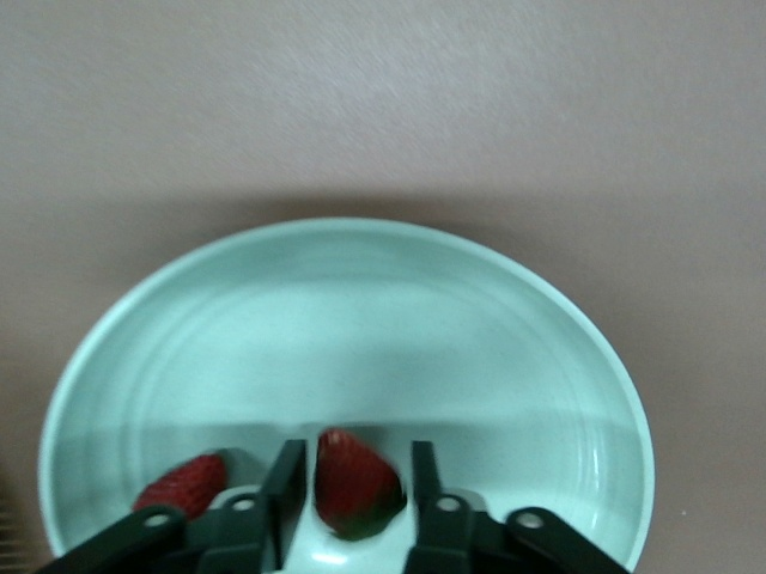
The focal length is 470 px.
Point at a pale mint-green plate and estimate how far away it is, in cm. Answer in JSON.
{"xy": [400, 331], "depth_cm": 15.7}
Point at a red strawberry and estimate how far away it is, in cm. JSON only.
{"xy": [357, 487], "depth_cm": 14.5}
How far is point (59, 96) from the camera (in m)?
0.139
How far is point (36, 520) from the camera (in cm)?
18.2
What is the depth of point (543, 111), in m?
0.142
